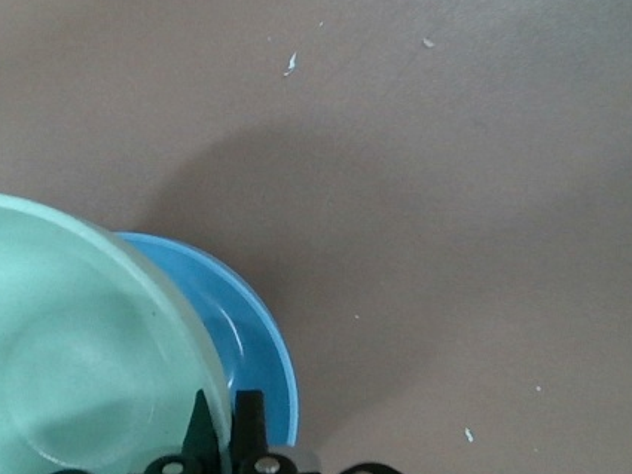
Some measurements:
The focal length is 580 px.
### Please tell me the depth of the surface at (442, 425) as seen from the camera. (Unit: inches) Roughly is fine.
About 11 inches.

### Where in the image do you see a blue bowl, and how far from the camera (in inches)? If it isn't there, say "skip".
(238, 327), 10 inches

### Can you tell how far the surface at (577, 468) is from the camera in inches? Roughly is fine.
About 11 inches.

